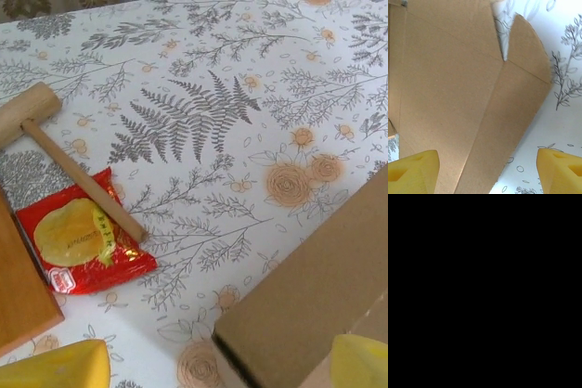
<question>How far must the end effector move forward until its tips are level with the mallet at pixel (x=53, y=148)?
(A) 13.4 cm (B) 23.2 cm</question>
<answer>B</answer>
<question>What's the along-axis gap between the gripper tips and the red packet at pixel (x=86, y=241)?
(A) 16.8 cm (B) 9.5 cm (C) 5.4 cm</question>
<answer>A</answer>
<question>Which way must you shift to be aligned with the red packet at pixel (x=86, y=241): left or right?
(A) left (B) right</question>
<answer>A</answer>
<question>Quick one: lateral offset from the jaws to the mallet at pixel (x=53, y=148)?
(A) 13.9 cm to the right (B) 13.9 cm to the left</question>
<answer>B</answer>
